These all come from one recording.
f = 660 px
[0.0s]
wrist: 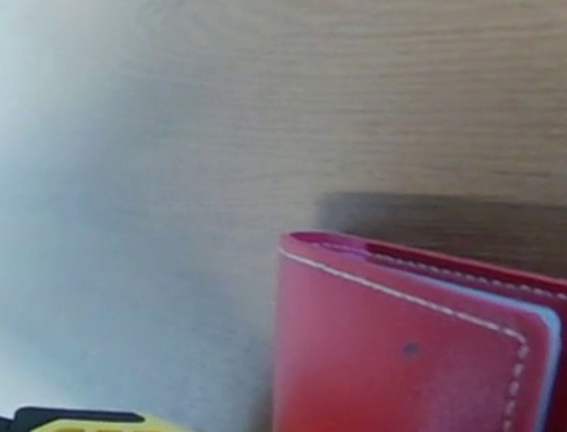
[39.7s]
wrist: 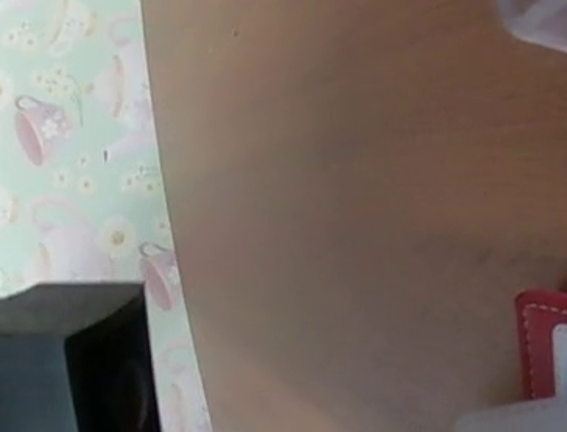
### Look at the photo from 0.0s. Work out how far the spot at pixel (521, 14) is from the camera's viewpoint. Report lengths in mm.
117

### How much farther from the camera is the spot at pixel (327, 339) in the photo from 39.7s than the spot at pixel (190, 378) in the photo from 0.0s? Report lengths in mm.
67

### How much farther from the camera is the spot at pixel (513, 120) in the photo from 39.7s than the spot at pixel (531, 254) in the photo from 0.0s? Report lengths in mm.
27

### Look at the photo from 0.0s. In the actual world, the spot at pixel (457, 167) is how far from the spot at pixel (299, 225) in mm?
49

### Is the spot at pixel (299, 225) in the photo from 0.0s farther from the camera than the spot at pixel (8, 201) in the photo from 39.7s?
No.

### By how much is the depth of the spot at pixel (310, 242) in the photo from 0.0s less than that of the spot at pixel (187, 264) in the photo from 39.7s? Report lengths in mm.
370

